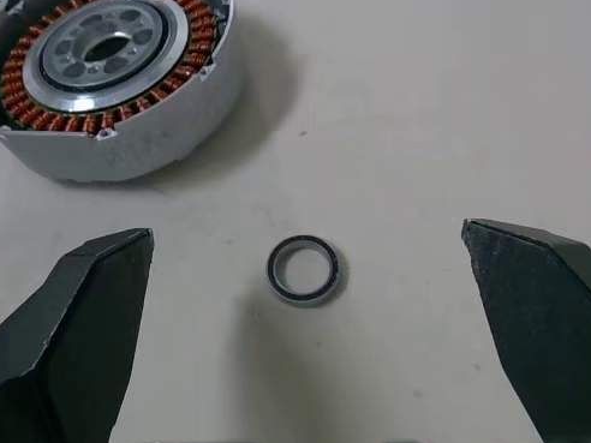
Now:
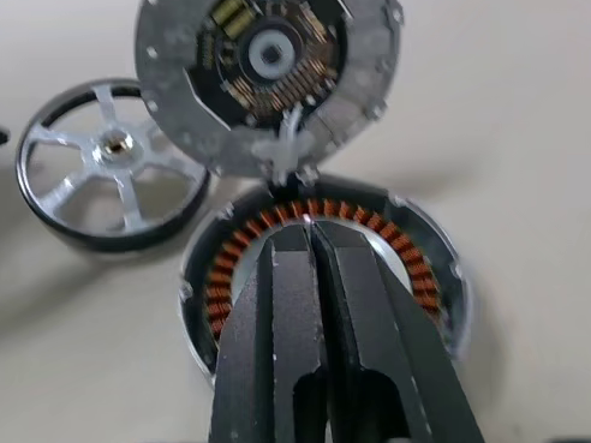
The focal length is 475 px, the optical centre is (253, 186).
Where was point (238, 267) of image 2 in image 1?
[31, 50]
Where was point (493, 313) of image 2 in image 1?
[291, 53]
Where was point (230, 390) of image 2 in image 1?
on the gripper
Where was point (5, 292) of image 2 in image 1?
out of view
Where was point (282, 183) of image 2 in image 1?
out of view
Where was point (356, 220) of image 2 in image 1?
out of view
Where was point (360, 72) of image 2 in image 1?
out of view
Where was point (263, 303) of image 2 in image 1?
on the gripper
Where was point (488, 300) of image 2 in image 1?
[288, 45]
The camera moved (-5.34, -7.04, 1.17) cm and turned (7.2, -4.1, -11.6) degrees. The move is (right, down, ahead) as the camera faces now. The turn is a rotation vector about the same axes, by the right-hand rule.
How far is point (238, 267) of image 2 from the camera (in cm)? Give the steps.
Same point in image 1: (31, 50)
Lens distortion: small
With the camera's turn undone = (31, 50) rotated by (-7.2, 4.1, 11.6) degrees = (101, 79)
Disparity in y = 79 - 267 = -188 px
Pixels from centre = 79 - 186 = -107 px
Depth = (focal length * move down - pixels from centre * move ahead) / disparity = (475 * (-7.04) - (-107) * 1.17) / (-188) = (-3344 - (-125.19)) / (-188) = -3218.81 / (-188) = 17.1 cm
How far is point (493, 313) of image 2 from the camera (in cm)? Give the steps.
Same point in image 1: (291, 53)
Lens distortion: small
With the camera's turn undone = (291, 53) rotated by (-7.2, 4.1, 11.6) degrees = (344, 128)
Disparity in y = 128 - 313 = -185 px
Pixels from centre = 128 - 186 = -58 px
Depth = (focal length * move down - pixels from centre * move ahead) / disparity = (475 * (-7.04) - (-58) * 1.17) / (-185) = (-3344 - (-67.86)) / (-185) = -3276.14 / (-185) = 17.7 cm
